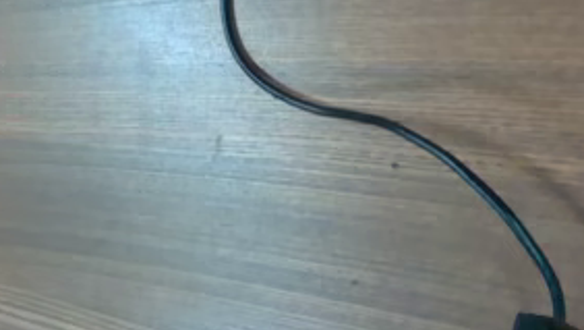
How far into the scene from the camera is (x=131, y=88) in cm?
46.5

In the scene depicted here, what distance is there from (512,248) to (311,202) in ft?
0.369

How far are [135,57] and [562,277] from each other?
11.58 inches

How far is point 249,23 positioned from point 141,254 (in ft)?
0.576

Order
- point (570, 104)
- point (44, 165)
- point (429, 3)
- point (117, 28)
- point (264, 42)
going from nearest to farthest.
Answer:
point (570, 104) → point (429, 3) → point (264, 42) → point (117, 28) → point (44, 165)

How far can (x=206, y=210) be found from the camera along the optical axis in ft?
1.460

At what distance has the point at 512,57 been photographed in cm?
36.9

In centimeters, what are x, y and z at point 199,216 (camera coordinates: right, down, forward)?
(-6.2, 3.4, 44.8)

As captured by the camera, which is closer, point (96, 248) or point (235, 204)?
point (235, 204)

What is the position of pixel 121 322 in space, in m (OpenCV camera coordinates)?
(-0.122, 0.111, 0.475)

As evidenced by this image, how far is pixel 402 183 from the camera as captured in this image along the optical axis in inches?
15.54

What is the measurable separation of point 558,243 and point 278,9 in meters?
0.204

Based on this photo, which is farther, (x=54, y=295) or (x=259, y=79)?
(x=54, y=295)

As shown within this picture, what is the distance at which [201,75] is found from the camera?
1.452 feet

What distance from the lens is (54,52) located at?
19.37 inches

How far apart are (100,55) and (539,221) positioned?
30.5 cm

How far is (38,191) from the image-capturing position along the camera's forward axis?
503mm

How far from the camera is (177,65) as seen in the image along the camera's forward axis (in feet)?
1.475

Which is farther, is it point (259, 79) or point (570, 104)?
point (259, 79)

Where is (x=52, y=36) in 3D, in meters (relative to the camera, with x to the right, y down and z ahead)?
(-0.185, -0.098, 0.492)

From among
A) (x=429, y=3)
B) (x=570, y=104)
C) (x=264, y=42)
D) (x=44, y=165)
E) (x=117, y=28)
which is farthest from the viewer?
(x=44, y=165)

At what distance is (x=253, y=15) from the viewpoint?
1.396ft

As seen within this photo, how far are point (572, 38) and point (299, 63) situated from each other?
0.149m
